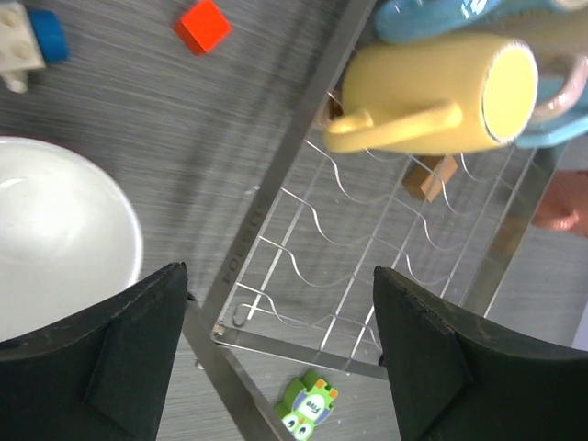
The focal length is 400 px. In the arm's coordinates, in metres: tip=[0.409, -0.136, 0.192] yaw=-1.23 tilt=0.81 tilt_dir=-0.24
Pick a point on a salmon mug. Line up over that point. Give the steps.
Salmon mug: pixel (587, 207)
Spot straight below the gripper: (165, 203)
Error right in the image: about 0.427 m
Error up in the image: about -0.026 m
Image right, in the arm's axes = (cos(yaw), sin(yaw)) = (cos(-1.23), sin(-1.23)) = (0.334, -0.942)
Image up, in the arm's axes = (-sin(yaw), cos(yaw)) = (0.942, 0.334)
Move = error right * image right + error up * image up = 0.427 * (0.334, -0.942) + (-0.026) * (0.942, 0.334) = (0.118, -0.411) m
Goal = tip + move = (0.409, -0.136) + (0.118, -0.411) = (0.527, -0.547) m
Distance to move = sqrt(0.118^2 + (-0.411)^2) = 0.428 m
Lined up before the move (within 0.02 m)? 0.428 >= 0.02, so no
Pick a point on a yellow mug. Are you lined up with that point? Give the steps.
Yellow mug: pixel (441, 92)
Spot straight below the gripper: (165, 203)
Error right in the image: about 0.126 m
Error up in the image: about 0.073 m
Image right, in the arm's axes = (cos(yaw), sin(yaw)) = (cos(-1.23), sin(-1.23)) = (0.334, -0.942)
Image up, in the arm's axes = (-sin(yaw), cos(yaw)) = (0.942, 0.334)
Move = error right * image right + error up * image up = 0.126 * (0.334, -0.942) + 0.073 * (0.942, 0.334) = (0.111, -0.094) m
Goal = tip + move = (0.409, -0.136) + (0.111, -0.094) = (0.520, -0.230) m
Distance to move = sqrt(0.111^2 + (-0.094)^2) = 0.145 m
Lined up (within 0.02 m)? 0.145 >= 0.02, so no
